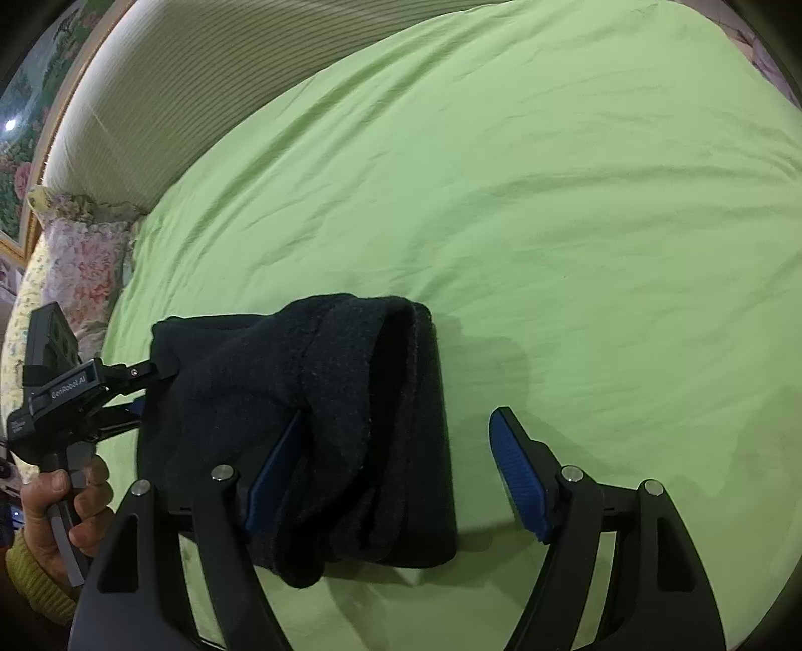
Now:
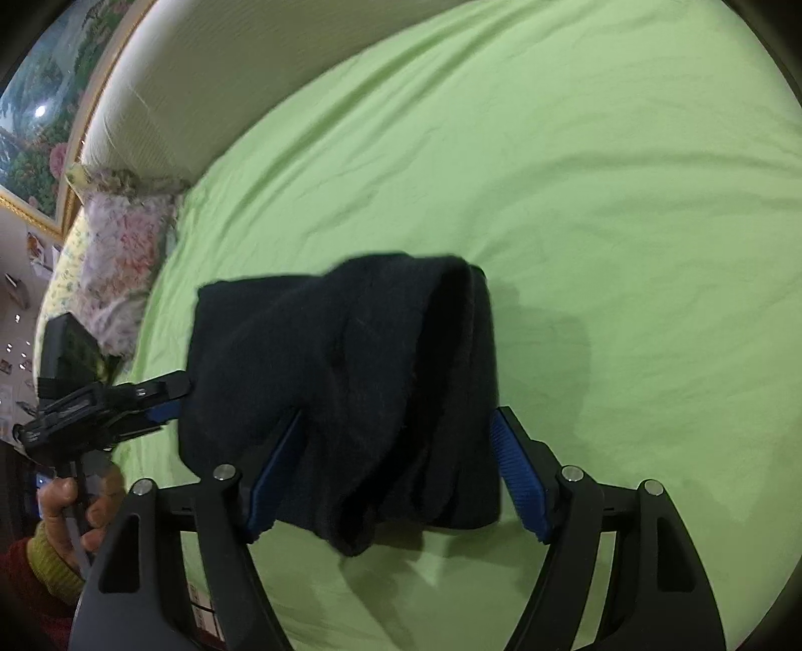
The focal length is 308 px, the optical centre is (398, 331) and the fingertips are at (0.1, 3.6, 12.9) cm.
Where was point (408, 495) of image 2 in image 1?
[356, 533]
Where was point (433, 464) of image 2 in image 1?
[382, 504]
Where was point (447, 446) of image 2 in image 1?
[395, 486]
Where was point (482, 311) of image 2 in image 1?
[425, 350]
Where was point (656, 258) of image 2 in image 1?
[608, 281]
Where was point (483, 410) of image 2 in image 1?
[432, 448]
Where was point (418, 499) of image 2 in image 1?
[366, 538]
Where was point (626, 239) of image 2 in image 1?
[577, 263]
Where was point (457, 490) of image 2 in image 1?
[407, 529]
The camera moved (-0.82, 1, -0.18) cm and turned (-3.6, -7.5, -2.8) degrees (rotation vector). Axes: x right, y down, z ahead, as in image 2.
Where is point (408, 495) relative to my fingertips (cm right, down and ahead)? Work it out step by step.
Match in image 1: (356, 533)
Lens distortion: too large to triangulate
Estimated depth: about 11.7 cm
Right of the camera: about 0.4 cm
Down from the camera: about 6.9 cm
Offset = (right, down, depth) - fingertips = (0.4, 6.9, 11.7) - (0.1, 3.6, 12.9) = (0.3, 3.3, -1.2) cm
Between the fingers? no
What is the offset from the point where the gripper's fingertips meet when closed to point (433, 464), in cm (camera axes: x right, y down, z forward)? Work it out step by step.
Match in image 1: (382, 504)
Lens distortion: too large to triangulate
Estimated depth: about 11.9 cm
Right of the camera: about 1.4 cm
Down from the camera: about 5.5 cm
Offset = (right, down, depth) - fingertips = (1.4, 5.5, 11.9) - (0.1, 3.6, 12.9) = (1.3, 1.9, -1.0) cm
Between the fingers? maybe
